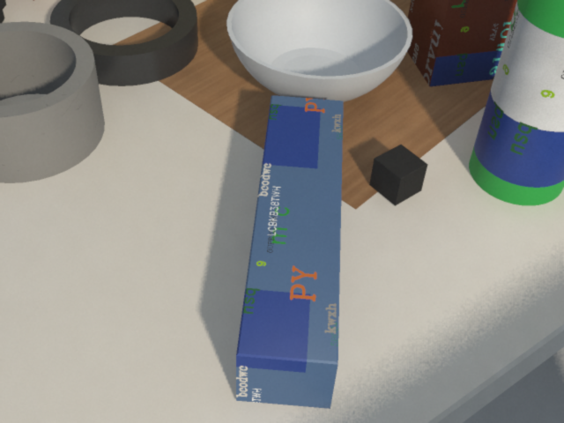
What depth would a depth sensor at the camera report for the spot at pixel (53,311)? 36.4 cm.
How far away from the viewer does the spot at pixel (65,124) sit? 41.7 cm.
The bowl located at (319,45) or the block located at (397,174), farther from camera? The bowl.
Depth to the box located at (294,260), please. 34.4 cm.
How much greater is the camera distance to the spot at pixel (490,119) than to the spot at pixel (535,13)? 5.6 cm.
Please give distance of the spot at pixel (554,141) from the bowl located at (319,45). 19.8 cm.
Measure how far the spot at pixel (53,311) and the block located at (397,174) are from each other. 19.8 cm.
Find the distance between the spot at pixel (364,254) and the camera. 40.0 cm.
